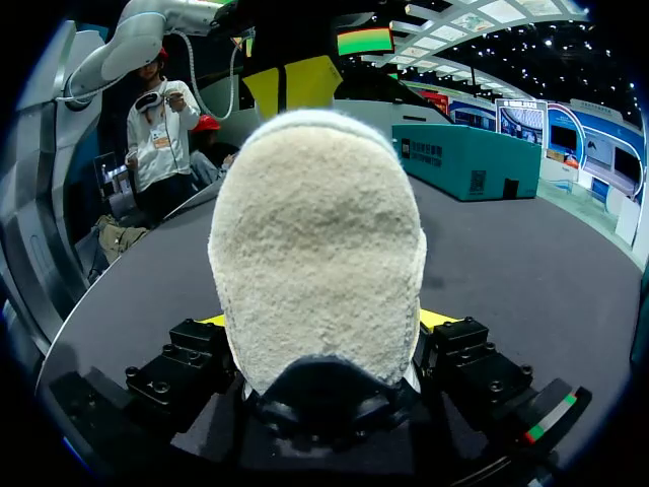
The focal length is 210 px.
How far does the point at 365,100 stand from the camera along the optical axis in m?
2.213

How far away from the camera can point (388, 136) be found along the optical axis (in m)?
2.403

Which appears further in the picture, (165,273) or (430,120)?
(430,120)

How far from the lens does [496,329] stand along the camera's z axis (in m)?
0.108

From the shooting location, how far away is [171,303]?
15.5 cm

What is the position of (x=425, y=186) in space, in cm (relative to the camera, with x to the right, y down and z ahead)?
(21.1, -10.5, 43.5)

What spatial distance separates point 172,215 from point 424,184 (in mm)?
592

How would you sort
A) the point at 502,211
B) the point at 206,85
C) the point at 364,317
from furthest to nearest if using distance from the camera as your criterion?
1. the point at 206,85
2. the point at 502,211
3. the point at 364,317

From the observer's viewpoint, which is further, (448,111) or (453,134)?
(448,111)

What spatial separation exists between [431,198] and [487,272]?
0.744 ft

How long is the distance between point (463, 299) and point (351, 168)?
0.152m

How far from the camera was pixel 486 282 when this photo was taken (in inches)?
6.03

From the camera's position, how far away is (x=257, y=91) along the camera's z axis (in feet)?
0.267

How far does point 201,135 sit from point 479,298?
78.83 inches

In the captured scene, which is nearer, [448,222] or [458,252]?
[458,252]

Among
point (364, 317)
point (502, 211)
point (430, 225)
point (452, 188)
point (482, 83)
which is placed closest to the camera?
point (364, 317)

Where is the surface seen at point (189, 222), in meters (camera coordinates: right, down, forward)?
(-0.267, -0.021, 0.348)

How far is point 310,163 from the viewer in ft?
0.168

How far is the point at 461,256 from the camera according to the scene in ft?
0.638

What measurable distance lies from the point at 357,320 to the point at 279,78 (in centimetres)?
9.8

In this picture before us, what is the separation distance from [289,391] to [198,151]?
6.370 feet

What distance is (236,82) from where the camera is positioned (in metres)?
1.938

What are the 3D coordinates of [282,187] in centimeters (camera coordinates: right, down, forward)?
(-1.2, -1.2, 5.2)
